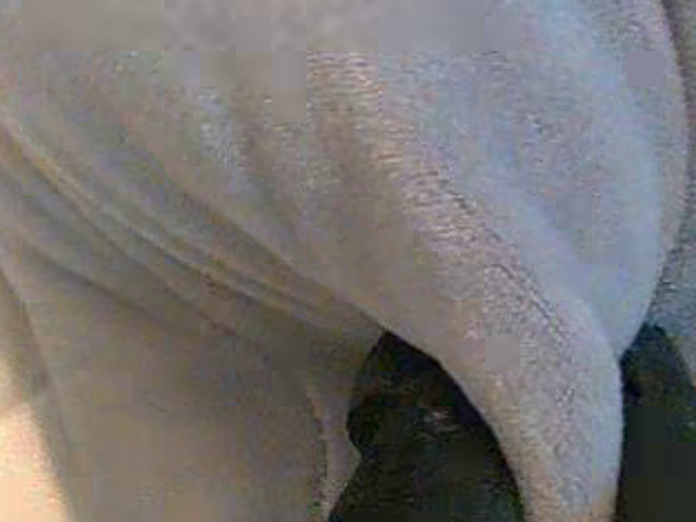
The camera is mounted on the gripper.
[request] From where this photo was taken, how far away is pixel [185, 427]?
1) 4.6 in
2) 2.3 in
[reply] 1
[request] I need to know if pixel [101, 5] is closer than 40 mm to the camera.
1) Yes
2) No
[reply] 2
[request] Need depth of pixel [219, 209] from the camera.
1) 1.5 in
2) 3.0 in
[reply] 2
